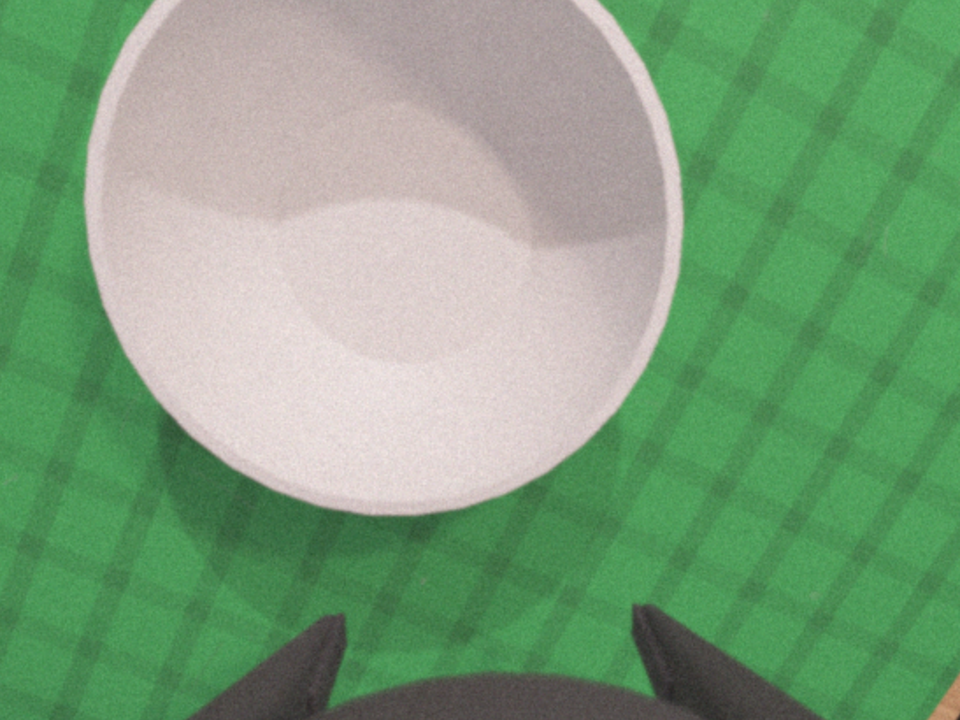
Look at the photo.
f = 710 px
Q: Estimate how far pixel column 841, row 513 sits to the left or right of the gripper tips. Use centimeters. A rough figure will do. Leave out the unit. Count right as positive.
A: 10
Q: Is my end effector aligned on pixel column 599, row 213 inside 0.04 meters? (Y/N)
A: N
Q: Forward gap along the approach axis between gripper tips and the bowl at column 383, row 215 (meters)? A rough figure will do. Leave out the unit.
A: 0.05
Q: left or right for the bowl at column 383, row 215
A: left
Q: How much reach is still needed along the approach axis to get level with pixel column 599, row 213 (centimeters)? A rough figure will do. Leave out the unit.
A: 4
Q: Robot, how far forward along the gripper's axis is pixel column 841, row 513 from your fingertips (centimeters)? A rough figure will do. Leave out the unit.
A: 6
